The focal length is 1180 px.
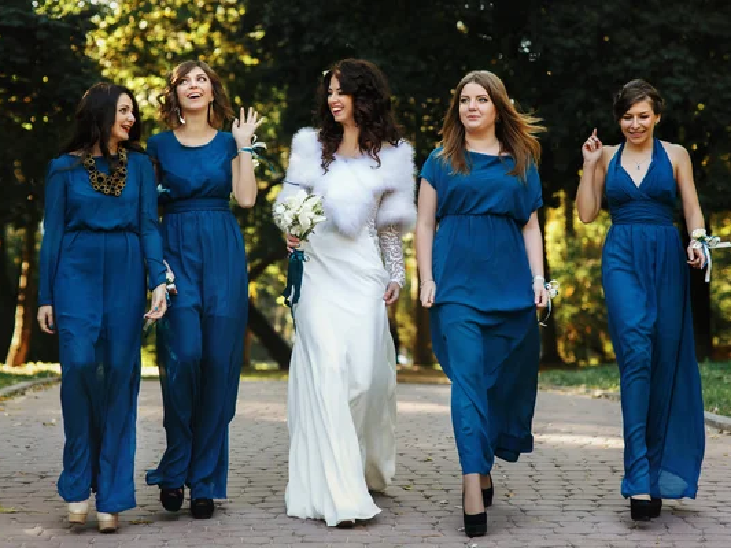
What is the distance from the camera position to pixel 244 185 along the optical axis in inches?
265

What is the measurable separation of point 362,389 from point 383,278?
69cm

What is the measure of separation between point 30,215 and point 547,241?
1423cm

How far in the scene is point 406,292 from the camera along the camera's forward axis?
132 feet

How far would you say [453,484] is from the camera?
7749mm

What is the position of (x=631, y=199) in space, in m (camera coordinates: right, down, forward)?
(1.52, -0.43, 6.72)

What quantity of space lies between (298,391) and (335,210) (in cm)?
106

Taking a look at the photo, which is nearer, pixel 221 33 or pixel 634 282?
pixel 634 282

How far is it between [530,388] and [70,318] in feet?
8.37

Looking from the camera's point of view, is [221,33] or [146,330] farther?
[221,33]

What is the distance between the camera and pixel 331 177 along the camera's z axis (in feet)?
22.6

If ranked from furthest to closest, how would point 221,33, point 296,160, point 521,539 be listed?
point 221,33, point 296,160, point 521,539

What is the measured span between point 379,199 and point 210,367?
1.40m

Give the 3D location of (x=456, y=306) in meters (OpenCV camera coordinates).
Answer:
(0.49, 0.18, 6.40)

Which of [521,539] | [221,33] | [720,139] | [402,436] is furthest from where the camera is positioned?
[221,33]

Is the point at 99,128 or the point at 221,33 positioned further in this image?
the point at 221,33

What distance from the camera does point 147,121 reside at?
2556 centimetres

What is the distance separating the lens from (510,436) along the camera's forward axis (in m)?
6.66

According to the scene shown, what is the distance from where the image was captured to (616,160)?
22.4 feet

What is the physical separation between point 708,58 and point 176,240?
620 inches

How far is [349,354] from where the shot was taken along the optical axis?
6.58 m

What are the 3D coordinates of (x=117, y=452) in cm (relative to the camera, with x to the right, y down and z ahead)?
(-130, 94, 619)

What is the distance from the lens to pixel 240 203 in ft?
22.3
